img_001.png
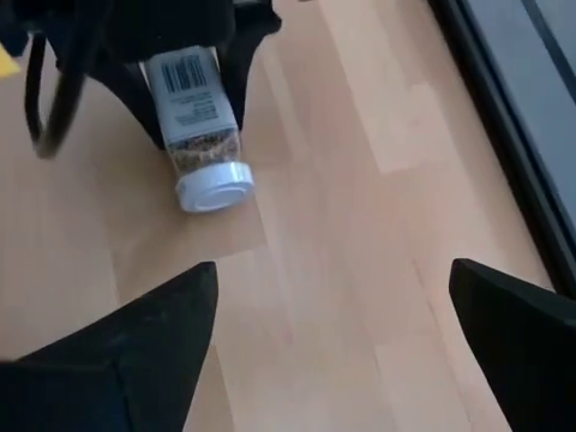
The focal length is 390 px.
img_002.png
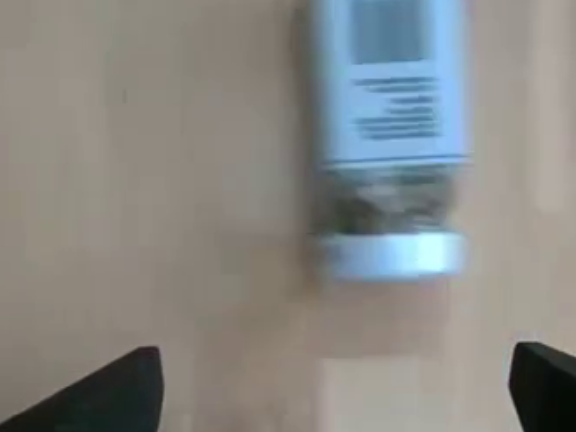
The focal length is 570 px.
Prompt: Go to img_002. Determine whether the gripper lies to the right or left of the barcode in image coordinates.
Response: left

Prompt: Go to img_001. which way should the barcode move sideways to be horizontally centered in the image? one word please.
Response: right

